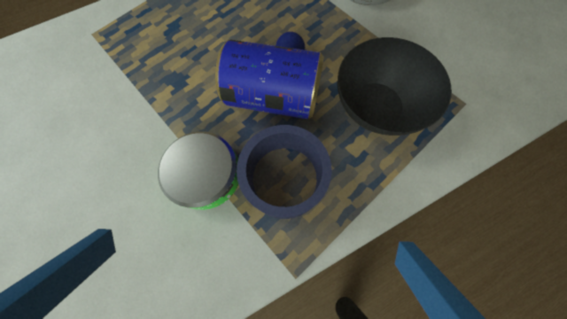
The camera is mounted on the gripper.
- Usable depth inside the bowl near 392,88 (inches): 1.9
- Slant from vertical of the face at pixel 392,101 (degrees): 90
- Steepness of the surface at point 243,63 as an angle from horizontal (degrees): 16
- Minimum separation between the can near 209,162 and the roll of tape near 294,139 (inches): 0.2
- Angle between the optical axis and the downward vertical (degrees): 17
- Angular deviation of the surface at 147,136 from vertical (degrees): 90
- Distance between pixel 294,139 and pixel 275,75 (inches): 2.7
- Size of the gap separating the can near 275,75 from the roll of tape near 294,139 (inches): 0.8
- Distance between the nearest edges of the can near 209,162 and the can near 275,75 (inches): 1.5
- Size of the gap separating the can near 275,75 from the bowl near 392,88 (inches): 0.7
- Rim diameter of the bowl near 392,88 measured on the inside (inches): 4.7
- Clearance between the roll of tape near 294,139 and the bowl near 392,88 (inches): 1.8
